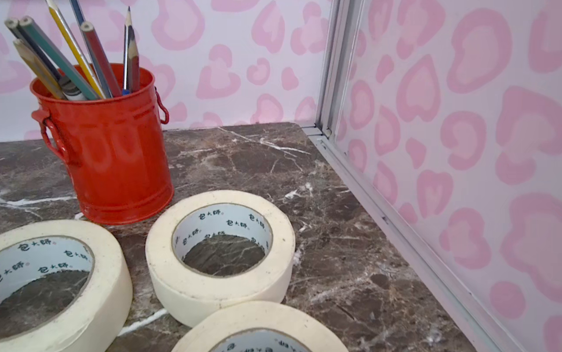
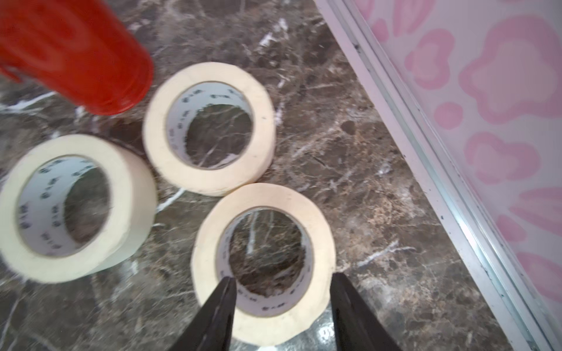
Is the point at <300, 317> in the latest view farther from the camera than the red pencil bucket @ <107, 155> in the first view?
No.
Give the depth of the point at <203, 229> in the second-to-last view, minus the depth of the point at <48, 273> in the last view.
11.9 centimetres.
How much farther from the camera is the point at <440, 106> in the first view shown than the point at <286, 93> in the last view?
13.0 centimetres.
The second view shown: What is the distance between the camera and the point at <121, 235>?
Approximately 16.1 centimetres.
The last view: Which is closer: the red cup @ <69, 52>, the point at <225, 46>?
The red cup @ <69, 52>.
